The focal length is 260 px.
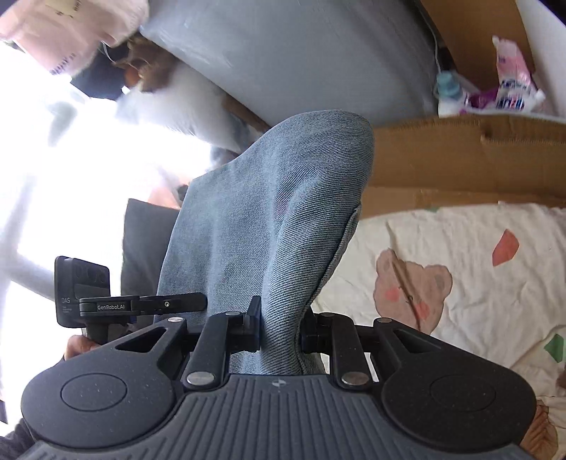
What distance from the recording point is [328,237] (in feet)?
0.341

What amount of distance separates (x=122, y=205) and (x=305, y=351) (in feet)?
3.371

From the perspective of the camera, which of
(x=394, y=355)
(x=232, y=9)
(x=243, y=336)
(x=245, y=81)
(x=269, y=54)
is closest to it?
(x=394, y=355)

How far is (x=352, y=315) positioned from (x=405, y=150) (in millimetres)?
432

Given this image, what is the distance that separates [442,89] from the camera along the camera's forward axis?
0.437 meters

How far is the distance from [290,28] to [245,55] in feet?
0.465

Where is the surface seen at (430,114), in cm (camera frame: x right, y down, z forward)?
(34.4, -26.8, 48.4)

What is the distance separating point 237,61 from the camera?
517 mm

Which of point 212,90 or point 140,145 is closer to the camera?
point 212,90

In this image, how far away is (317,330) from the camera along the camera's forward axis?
91 mm

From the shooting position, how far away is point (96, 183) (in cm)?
82.8

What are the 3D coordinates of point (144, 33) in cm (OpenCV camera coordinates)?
(-34.5, -51.5, 47.0)

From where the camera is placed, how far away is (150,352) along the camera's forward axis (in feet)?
0.204

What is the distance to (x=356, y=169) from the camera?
10.8cm

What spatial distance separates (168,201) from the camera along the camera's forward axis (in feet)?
2.968

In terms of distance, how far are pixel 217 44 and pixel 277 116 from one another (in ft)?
0.917

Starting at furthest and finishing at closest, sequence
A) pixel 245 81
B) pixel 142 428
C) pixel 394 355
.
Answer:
pixel 245 81 → pixel 394 355 → pixel 142 428

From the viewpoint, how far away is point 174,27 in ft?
1.420

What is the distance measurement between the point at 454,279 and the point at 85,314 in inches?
24.79

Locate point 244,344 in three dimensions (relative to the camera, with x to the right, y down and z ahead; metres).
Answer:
(-0.012, 0.040, 0.088)

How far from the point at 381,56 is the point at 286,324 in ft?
1.654

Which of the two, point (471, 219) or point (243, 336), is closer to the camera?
point (243, 336)

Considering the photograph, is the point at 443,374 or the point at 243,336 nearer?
the point at 443,374
